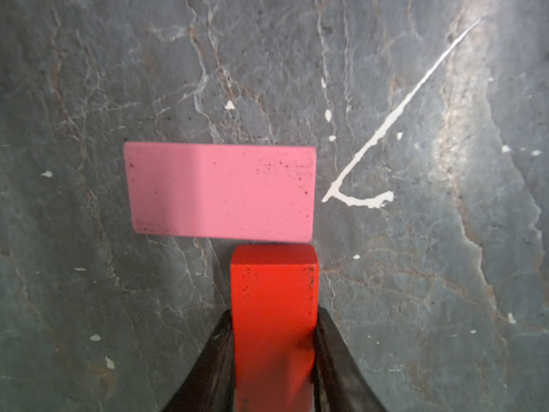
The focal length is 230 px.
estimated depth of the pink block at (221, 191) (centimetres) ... 7.2
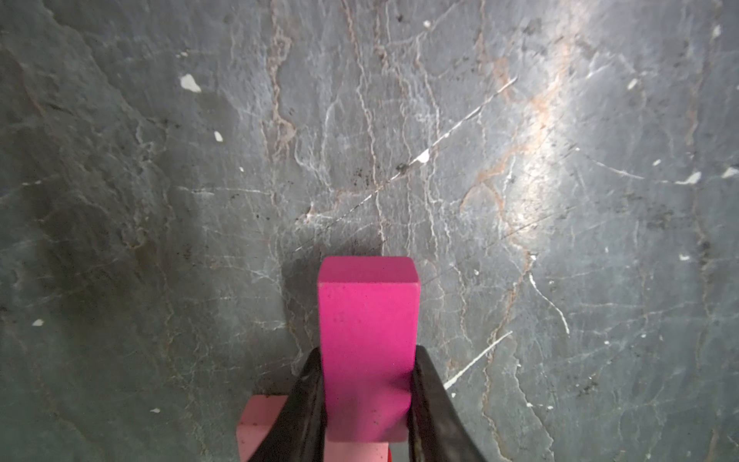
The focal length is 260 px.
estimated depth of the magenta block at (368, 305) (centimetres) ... 7.1
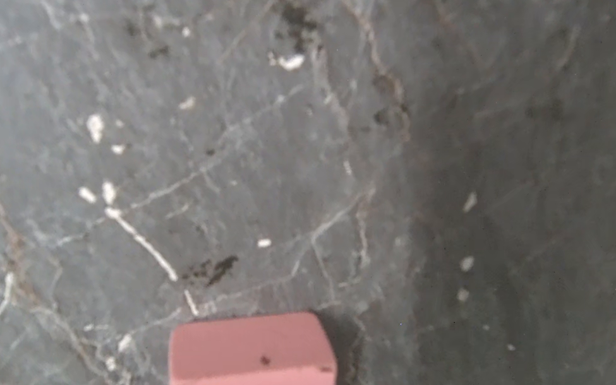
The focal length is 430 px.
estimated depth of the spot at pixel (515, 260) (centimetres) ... 10.1
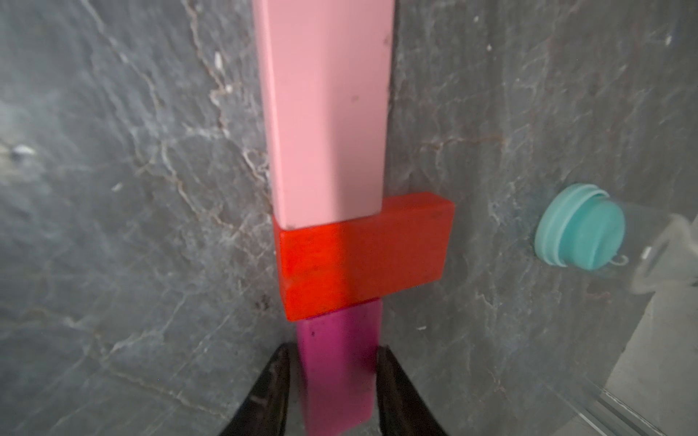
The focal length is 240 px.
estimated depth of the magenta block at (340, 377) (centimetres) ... 8.7
